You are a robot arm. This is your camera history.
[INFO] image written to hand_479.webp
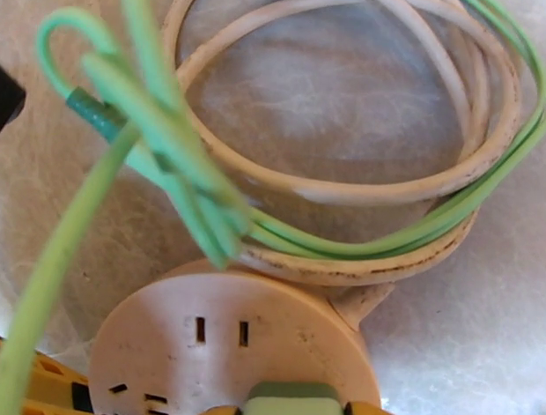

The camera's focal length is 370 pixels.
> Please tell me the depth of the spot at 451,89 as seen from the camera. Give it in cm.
About 12.0 cm.
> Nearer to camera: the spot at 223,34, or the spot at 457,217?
It's the spot at 457,217.
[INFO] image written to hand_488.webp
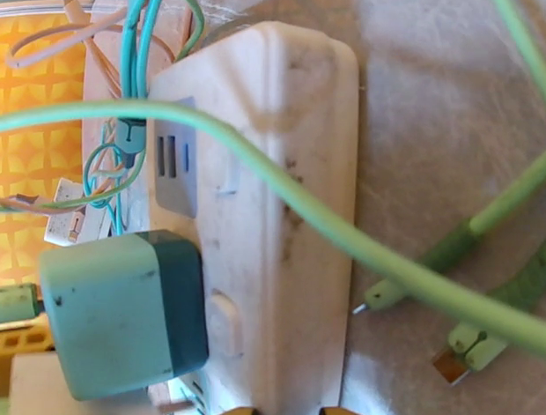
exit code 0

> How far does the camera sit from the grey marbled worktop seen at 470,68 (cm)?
The grey marbled worktop seen at 470,68 sits about 6.4 cm away.
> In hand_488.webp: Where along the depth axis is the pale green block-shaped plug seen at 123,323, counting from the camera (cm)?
Roughly 8.9 cm.
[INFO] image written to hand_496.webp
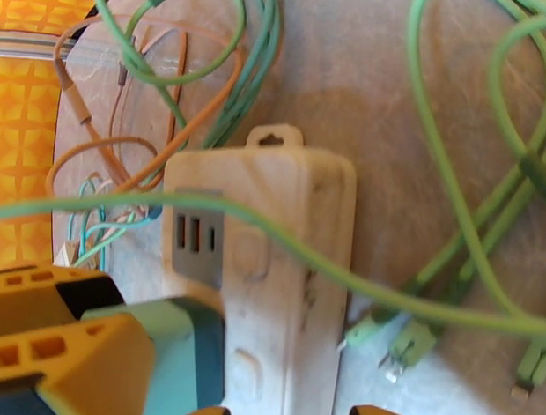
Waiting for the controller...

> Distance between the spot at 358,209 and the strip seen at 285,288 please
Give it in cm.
3.7 cm or so.
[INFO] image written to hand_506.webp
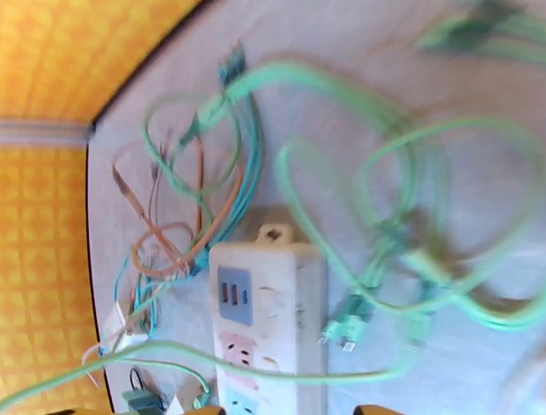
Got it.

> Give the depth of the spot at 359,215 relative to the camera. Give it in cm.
Approximately 19.5 cm.
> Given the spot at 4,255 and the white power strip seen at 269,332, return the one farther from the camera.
The spot at 4,255, it's more distant.
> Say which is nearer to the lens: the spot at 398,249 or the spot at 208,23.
The spot at 398,249, it seems.
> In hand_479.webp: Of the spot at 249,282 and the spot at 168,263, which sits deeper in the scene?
The spot at 168,263 lies farther out.
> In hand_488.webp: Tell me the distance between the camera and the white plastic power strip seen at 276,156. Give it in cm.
Roughly 7.1 cm.
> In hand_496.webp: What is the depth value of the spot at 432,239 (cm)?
The spot at 432,239 sits about 10.1 cm away.
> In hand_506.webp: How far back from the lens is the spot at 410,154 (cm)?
It's 17.3 cm away.
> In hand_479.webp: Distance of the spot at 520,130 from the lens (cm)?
That's 11.4 cm.
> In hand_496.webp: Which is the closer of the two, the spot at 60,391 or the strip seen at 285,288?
Should be the spot at 60,391.
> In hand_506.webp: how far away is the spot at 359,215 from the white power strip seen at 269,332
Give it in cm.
8.3 cm or so.
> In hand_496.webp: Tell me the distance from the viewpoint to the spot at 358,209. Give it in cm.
I'd estimate 12.0 cm.
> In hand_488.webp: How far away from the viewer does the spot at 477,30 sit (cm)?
Maybe 6.0 cm.
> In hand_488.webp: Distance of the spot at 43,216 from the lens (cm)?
The spot at 43,216 sits about 50.4 cm away.
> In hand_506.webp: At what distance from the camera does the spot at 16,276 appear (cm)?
Close to 53.5 cm.
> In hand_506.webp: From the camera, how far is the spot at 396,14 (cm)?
The depth is 17.4 cm.
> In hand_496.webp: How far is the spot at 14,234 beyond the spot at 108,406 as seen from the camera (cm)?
The spot at 14,234 is 41.3 cm farther back.
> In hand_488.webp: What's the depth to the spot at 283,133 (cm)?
It's about 7.1 cm away.
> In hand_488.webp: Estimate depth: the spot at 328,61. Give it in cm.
Close to 7.4 cm.
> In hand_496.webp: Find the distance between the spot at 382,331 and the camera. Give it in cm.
11.2 cm from the camera.
